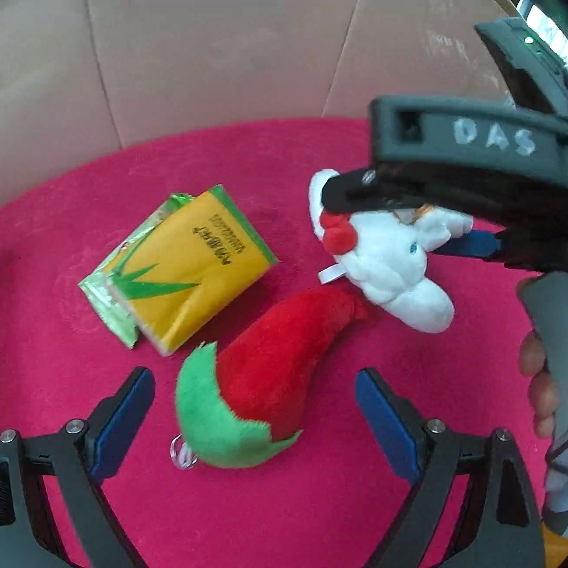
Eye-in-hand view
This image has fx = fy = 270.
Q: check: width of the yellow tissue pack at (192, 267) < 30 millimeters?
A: No.
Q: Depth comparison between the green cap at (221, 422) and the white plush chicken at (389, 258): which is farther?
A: The white plush chicken.
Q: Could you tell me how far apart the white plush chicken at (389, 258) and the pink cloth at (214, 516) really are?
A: About 16.0 centimeters.
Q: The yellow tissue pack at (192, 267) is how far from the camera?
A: About 11.0 centimeters.
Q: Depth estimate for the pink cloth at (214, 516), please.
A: About 10.2 centimeters.
